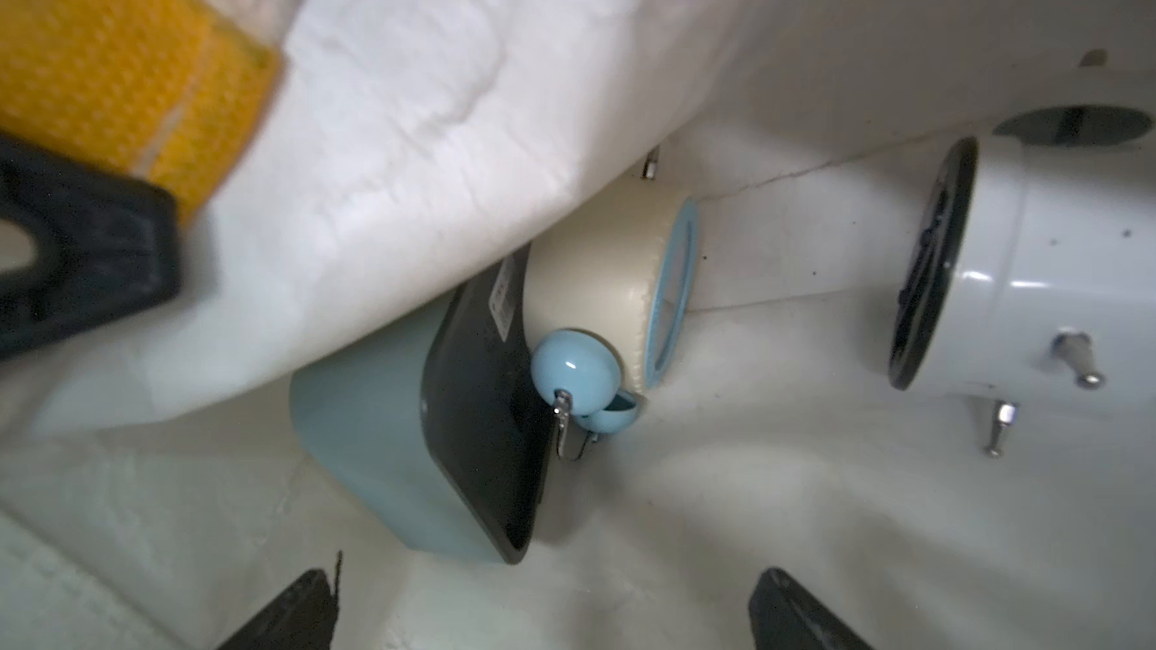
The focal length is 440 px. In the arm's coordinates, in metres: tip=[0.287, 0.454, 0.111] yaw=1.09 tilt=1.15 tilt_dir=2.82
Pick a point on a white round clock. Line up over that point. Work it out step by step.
White round clock: at (1043, 268)
Where the gripper would land: (613, 643)
Offset right in the picture ≈ 0.130 m
Offset up in the picture ≈ 0.069 m
Picture right, in the arm's axes = (cos(yaw), sin(yaw)) = (cos(1.09), sin(1.09)) = (0.462, 0.887)
Picture up, in the arm's axes = (-sin(yaw), cos(yaw)) = (-0.887, 0.462)
Move = offset right × picture right + offset up × picture up = 0.130 × (0.462, 0.887) + 0.069 × (-0.887, 0.462) = (-0.001, 0.147) m
New position = tip + move = (0.287, 0.454) + (-0.001, 0.147) = (0.286, 0.601) m
Distance to move = √((-0.001)² + 0.147²) = 0.147 m
Lined up before moving (within 0.02 m)? 0.147 ≥ 0.02, so no
